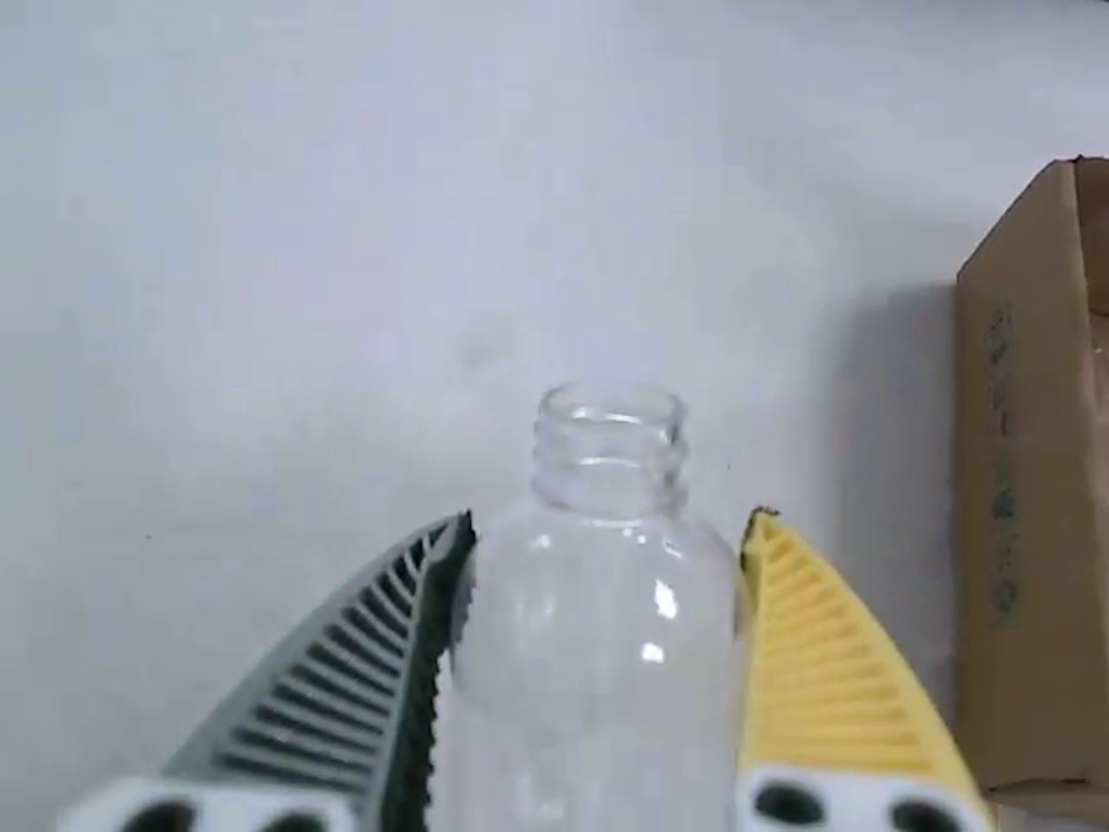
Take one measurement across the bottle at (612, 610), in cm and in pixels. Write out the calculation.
Real size ≈ 4.1 cm
Edge pixels: (454, 606), (738, 614)
Size in pixels = √((738 - 454)² + (614 - 606)²) = 284 px
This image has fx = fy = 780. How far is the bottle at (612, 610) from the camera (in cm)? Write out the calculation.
Distance from the camera = focal length · real size / size in pixels = 780 · 4.1 / 284 = 11.3 cm
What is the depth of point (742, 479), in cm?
21.9
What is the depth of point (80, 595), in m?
0.192
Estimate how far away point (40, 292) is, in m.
0.239
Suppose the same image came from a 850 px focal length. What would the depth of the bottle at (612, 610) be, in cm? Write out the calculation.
Distance from the camera = focal length · real size / size in pixels = 850 · 4.1 / 284 = 12.3 cm
